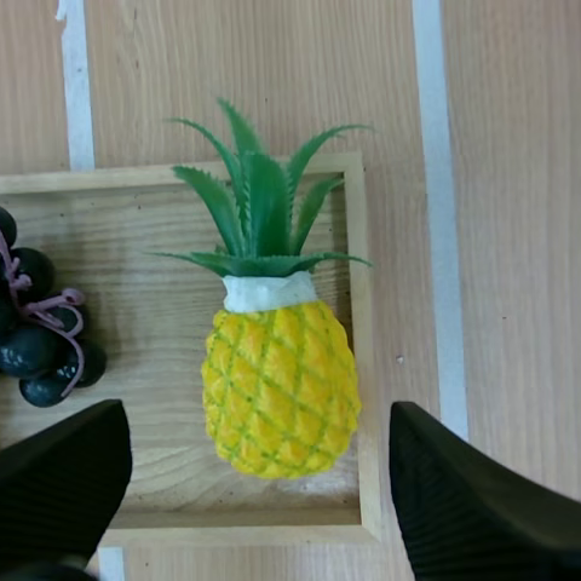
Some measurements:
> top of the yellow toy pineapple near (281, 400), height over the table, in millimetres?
Its top is 73 millimetres up.
